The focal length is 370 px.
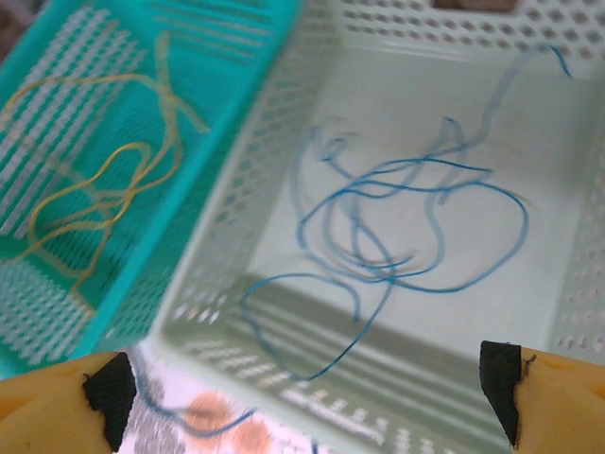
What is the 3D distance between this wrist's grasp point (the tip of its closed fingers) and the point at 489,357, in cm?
4.5

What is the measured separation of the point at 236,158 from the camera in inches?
10.68

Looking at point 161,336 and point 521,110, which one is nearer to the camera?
point 161,336

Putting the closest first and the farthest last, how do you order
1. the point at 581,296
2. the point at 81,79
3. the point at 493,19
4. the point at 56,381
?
1. the point at 56,381
2. the point at 581,296
3. the point at 493,19
4. the point at 81,79

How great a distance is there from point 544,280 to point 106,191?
0.420m

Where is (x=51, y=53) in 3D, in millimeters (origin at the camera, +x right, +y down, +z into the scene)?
(-253, -173, 363)

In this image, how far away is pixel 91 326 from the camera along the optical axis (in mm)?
233

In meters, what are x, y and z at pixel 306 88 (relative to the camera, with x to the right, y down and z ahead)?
(0.001, -0.126, 0.336)

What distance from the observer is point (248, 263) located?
327 mm

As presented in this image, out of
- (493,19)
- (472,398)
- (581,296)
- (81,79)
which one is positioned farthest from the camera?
(81,79)

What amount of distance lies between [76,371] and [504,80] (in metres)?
0.363

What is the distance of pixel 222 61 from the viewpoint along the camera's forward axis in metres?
0.400

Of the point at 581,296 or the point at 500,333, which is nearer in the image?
the point at 581,296

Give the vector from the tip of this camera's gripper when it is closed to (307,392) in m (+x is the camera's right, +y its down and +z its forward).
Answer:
(0.000, 0.076, 0.154)

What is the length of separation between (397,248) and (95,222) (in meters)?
0.311

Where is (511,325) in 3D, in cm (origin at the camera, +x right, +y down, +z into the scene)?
(14.8, 7.1, 26.2)

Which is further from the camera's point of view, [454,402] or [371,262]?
[371,262]

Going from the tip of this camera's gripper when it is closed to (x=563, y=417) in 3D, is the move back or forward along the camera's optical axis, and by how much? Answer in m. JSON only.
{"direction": "back", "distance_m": 0.026}

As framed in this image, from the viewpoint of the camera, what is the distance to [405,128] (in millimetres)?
331

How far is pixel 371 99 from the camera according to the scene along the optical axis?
1.142ft

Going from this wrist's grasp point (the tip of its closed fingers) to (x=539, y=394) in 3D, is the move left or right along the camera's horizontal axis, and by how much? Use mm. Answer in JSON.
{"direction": "right", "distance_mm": 46}

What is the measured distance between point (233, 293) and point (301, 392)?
110 mm

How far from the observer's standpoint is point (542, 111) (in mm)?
302

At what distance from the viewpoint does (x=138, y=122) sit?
1.372ft

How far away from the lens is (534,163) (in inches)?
11.46

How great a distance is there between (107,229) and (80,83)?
0.161 meters

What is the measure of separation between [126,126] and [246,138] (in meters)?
0.224
